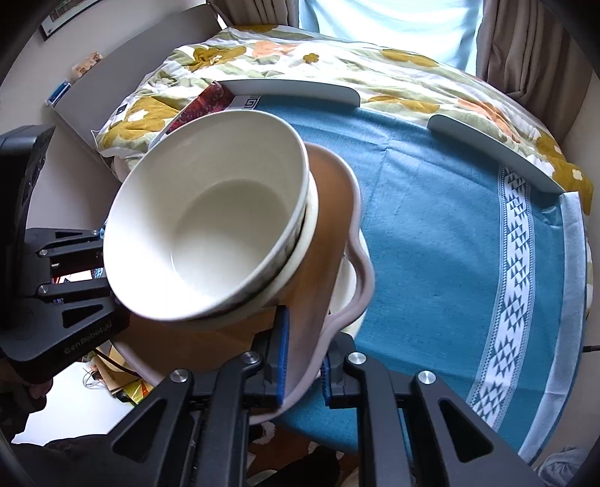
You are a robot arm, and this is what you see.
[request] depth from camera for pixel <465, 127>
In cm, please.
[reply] 21.6
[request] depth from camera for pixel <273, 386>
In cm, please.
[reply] 6.8
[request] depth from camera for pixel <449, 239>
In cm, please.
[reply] 20.4
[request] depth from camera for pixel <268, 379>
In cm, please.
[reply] 7.1
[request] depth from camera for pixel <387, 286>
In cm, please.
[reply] 19.6
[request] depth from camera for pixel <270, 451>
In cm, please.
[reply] 59.4
